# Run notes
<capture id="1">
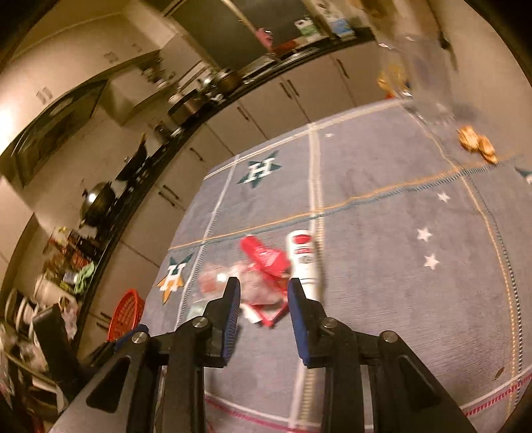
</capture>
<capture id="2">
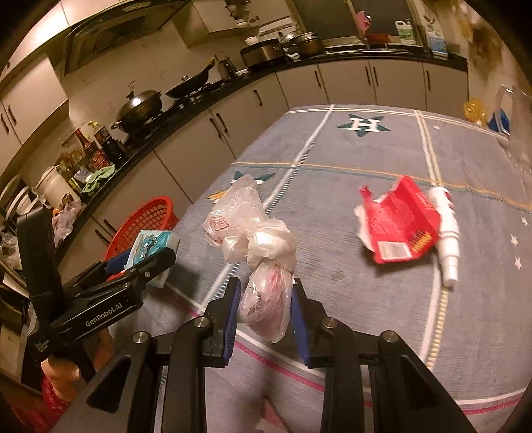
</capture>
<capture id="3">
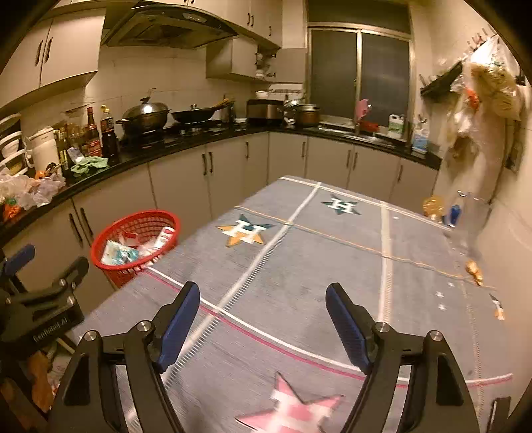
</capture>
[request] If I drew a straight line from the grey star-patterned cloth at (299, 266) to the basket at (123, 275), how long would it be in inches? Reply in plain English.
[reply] distance from the grey star-patterned cloth at (299, 266) to the basket at (123, 275) is roughly 11.8 inches
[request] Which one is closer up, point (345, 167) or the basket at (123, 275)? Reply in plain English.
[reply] Of the basket at (123, 275) and point (345, 167), the one nearer the lens is the basket at (123, 275).
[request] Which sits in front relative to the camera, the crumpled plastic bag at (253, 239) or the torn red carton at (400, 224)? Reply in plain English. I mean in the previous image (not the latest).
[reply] Comparing how far the crumpled plastic bag at (253, 239) and the torn red carton at (400, 224) are from the camera, the nearer is the crumpled plastic bag.
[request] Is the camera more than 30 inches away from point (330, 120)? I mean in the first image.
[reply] no
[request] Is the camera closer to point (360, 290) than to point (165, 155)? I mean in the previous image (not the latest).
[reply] yes
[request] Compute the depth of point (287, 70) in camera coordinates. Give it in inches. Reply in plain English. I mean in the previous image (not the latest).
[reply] Looking through the camera, point (287, 70) is about 45.7 inches away.
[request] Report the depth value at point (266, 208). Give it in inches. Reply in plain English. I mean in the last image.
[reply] Measured from the camera, point (266, 208) is 18.2 inches away.
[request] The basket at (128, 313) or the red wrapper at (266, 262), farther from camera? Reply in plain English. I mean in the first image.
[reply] Checking the basket at (128, 313) against the red wrapper at (266, 262), the farther from the camera turns out to be the basket.
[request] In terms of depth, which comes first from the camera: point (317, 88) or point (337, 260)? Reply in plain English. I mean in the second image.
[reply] Of point (317, 88) and point (337, 260), nearest the camera position is point (337, 260).
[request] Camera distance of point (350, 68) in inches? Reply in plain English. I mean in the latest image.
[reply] Judging by eye, point (350, 68) is 54.9 inches from the camera.
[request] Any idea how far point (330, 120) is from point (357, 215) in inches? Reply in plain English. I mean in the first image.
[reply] Taking depth into account, point (330, 120) and point (357, 215) are 10.8 inches apart.
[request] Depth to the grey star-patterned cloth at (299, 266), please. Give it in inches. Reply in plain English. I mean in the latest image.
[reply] The camera's distance to the grey star-patterned cloth at (299, 266) comes out to 12.2 inches.
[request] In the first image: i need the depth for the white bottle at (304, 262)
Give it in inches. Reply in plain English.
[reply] The range from the camera to the white bottle at (304, 262) is 7.4 inches.
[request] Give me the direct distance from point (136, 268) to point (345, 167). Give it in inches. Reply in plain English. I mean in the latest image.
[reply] The distance from point (136, 268) to point (345, 167) is 59.7 inches.
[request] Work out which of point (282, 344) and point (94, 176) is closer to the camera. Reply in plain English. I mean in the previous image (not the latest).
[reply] Of point (282, 344) and point (94, 176), the camera is closer to point (282, 344).
